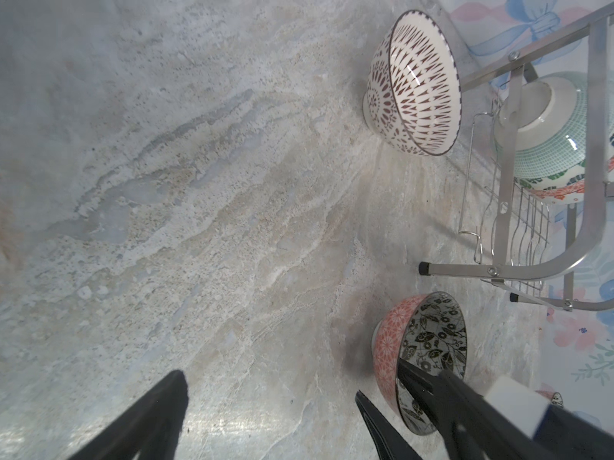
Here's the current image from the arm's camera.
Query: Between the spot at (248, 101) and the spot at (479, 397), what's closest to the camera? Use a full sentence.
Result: When the spot at (248, 101) and the spot at (479, 397) are compared by distance to the camera, the closer is the spot at (479, 397).
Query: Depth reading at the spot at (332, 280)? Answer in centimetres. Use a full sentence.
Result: Along the camera's viewing axis, the spot at (332, 280) is 23.6 cm out.
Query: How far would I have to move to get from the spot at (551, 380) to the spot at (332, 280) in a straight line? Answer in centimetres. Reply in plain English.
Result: Straight-line distance, the spot at (551, 380) to the spot at (332, 280): 75.4 cm.
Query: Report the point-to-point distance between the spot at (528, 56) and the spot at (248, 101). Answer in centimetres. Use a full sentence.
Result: The spot at (248, 101) lies at a distance from the spot at (528, 56) of about 30.4 cm.
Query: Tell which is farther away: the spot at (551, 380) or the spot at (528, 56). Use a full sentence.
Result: As for the spot at (551, 380) and the spot at (528, 56), the farther away is the spot at (551, 380).
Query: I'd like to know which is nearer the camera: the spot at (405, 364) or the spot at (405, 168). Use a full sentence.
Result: The nearer to the camera, of the spot at (405, 364) and the spot at (405, 168), is the spot at (405, 364).
